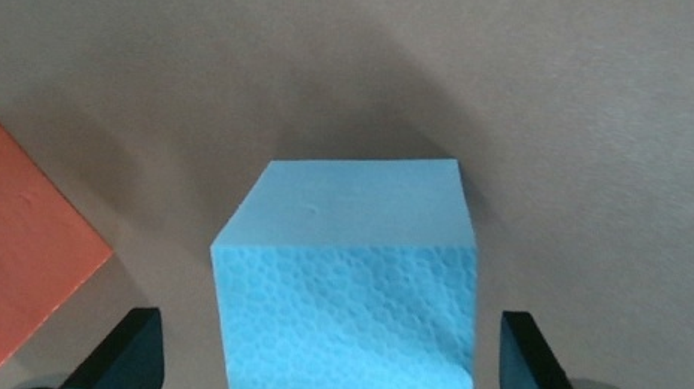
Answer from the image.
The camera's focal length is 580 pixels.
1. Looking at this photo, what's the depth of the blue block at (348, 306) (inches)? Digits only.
5
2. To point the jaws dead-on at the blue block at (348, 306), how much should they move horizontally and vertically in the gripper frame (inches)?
right 0, up 1
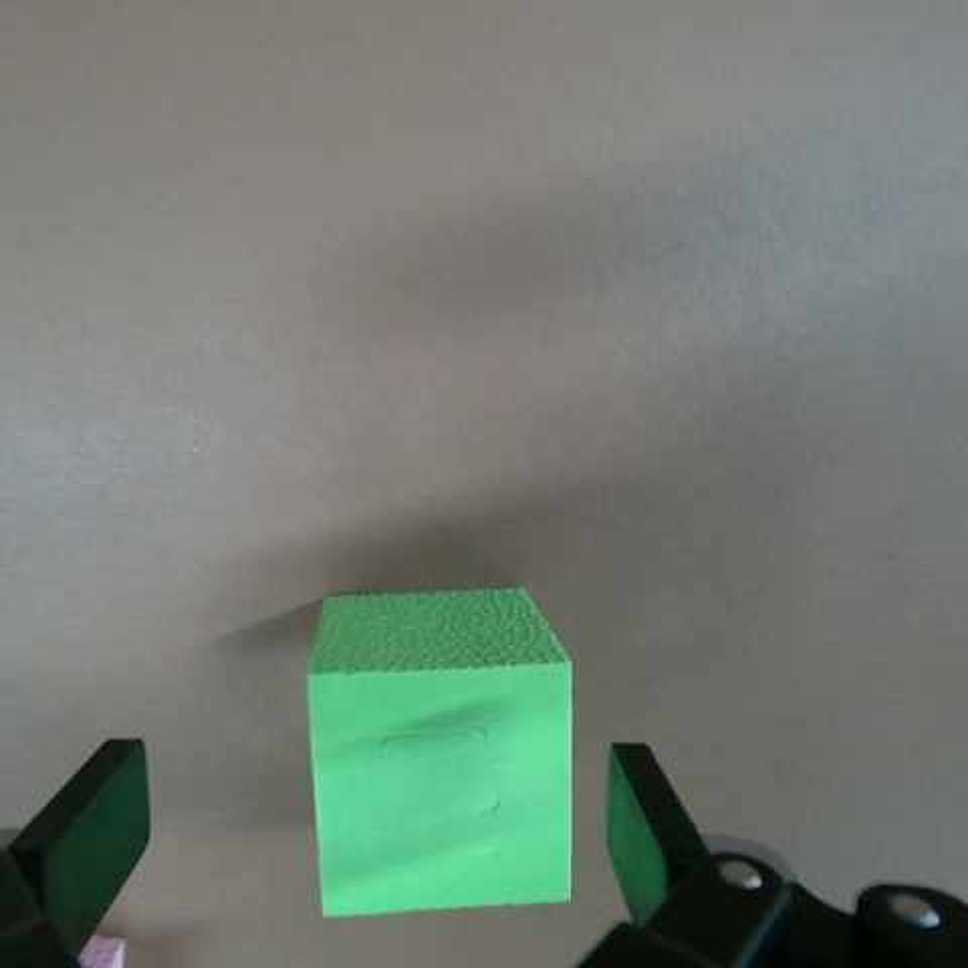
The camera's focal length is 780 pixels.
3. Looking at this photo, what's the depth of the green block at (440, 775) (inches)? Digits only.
7
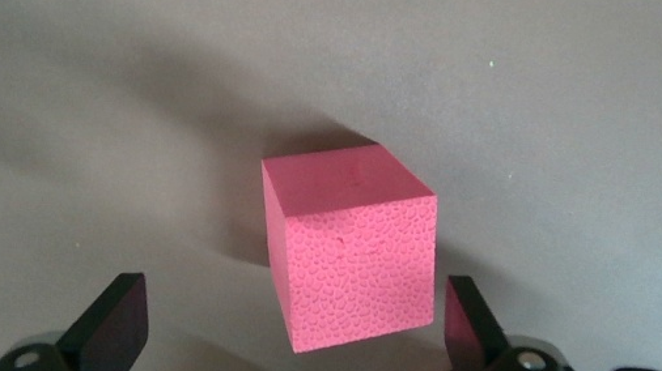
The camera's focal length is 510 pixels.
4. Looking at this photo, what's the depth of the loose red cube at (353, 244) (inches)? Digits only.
8
